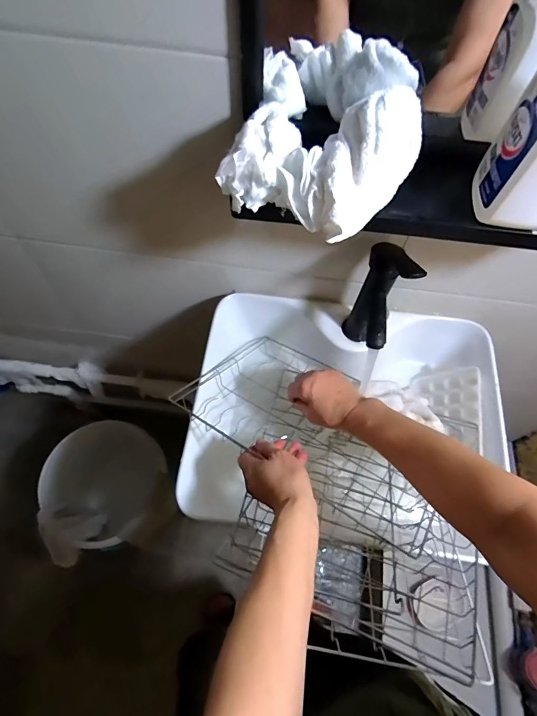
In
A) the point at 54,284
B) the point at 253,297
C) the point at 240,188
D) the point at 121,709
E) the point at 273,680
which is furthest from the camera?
the point at 121,709

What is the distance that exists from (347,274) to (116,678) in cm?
144.5

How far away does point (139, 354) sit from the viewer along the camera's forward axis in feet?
3.456

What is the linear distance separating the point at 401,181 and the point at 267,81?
6.95 inches

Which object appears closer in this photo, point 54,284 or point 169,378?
point 54,284

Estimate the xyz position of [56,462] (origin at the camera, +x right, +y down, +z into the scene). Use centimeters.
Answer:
(-53.4, 26.5, 98.8)

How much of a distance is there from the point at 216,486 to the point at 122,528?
680 mm

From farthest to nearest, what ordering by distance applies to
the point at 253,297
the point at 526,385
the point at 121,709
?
1. the point at 121,709
2. the point at 526,385
3. the point at 253,297

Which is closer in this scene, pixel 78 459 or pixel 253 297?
pixel 253 297

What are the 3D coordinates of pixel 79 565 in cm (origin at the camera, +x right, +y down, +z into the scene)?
(-64.5, 70.8, 133.6)

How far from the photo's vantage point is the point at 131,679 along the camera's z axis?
1.266 metres

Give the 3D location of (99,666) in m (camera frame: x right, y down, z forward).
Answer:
(-0.536, 0.977, 1.240)

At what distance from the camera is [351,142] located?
0.346 metres

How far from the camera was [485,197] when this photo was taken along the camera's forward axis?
36.7 cm

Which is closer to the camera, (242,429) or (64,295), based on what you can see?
(242,429)

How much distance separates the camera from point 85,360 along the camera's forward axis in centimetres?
104.3

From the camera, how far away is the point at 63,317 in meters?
0.863

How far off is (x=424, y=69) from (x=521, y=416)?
886mm

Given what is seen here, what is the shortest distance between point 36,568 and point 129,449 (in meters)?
0.575

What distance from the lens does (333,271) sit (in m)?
0.628

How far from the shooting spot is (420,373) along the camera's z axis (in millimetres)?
725

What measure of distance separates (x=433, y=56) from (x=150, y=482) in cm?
118.7

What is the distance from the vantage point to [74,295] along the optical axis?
2.559 ft
